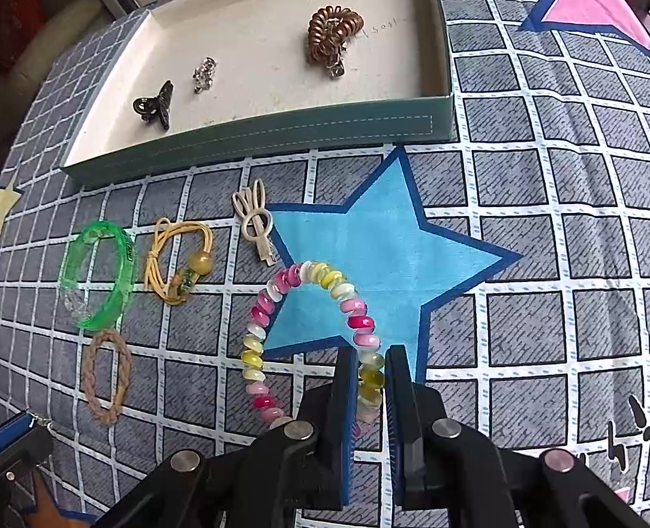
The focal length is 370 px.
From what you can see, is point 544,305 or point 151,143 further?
point 151,143

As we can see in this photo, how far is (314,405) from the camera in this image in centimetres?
9.1

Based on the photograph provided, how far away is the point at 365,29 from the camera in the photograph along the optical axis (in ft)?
0.746

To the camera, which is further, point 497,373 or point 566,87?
point 566,87

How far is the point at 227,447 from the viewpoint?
0.169 meters

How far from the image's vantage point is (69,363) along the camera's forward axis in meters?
0.219

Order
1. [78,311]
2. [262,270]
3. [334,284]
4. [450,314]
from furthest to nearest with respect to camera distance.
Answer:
[78,311] > [262,270] > [450,314] > [334,284]

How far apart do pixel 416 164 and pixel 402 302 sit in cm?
7.5

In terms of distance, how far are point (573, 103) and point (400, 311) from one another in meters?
0.166

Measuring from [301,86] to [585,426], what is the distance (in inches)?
9.97

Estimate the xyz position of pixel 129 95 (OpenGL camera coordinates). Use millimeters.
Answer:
(-192, 159, -291)

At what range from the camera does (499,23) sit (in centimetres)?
20.4

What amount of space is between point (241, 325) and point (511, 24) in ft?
0.892

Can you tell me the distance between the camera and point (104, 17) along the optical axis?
0.951 m

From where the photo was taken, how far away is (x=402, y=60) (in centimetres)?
20.9

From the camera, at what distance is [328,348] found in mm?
172

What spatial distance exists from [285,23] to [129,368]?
0.913 ft

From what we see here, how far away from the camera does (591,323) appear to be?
137 millimetres

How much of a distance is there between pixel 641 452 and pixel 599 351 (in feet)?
0.197

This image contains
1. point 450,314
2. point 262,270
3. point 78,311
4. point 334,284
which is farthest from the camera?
point 78,311

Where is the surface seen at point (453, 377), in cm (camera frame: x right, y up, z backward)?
(5.6, -5.0, -15.1)

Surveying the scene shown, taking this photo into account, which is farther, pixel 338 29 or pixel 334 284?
pixel 338 29

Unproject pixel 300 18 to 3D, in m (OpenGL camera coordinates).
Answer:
(-0.025, 0.199, -0.253)
